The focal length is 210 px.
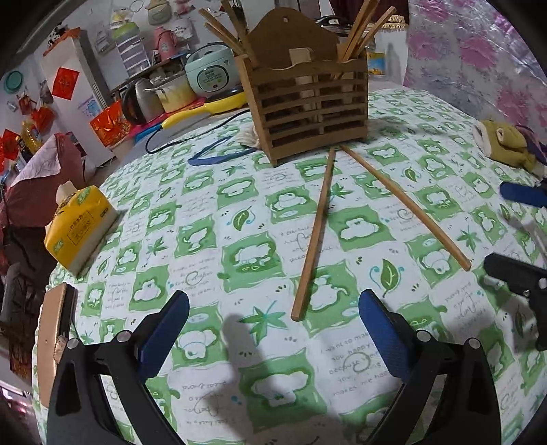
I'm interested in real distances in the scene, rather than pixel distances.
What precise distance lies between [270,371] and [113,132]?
2.06 metres

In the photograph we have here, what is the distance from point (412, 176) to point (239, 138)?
0.783 ft

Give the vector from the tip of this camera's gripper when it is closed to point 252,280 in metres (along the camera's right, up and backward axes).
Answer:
(-0.016, 0.001, -0.018)

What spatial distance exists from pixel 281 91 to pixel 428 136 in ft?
0.79

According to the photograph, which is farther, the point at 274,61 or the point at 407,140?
the point at 407,140

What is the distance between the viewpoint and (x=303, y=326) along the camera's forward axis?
0.395ft

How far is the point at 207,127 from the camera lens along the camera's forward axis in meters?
0.42

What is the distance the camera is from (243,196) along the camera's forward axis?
21.4 cm

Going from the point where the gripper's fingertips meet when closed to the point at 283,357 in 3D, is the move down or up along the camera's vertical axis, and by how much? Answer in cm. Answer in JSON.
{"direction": "down", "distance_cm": 3.9}

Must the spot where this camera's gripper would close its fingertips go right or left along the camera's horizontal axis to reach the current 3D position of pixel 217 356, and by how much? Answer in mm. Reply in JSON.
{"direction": "left", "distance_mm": 36}

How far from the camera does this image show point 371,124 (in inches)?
11.06

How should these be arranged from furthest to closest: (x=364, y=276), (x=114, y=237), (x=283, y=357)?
(x=114, y=237) > (x=364, y=276) > (x=283, y=357)

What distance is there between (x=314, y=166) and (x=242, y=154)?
0.350 feet

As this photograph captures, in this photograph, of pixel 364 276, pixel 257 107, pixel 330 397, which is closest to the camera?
pixel 330 397

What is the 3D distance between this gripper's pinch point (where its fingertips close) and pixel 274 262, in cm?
2.9

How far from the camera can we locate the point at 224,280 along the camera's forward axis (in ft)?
0.50

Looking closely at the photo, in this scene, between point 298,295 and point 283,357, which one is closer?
point 283,357

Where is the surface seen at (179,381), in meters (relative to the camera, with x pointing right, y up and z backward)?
(-0.063, -0.098, -0.104)

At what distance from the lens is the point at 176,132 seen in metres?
0.48

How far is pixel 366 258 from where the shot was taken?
142mm

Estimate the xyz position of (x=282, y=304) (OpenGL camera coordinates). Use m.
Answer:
(0.005, -0.047, -0.133)

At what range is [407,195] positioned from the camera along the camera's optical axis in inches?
6.69

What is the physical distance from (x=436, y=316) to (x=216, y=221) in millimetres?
200

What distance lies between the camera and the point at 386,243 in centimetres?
14.6

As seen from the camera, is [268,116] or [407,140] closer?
[268,116]

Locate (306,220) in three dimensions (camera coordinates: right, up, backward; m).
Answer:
(0.027, 0.011, -0.177)

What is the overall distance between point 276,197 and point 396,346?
0.17 m
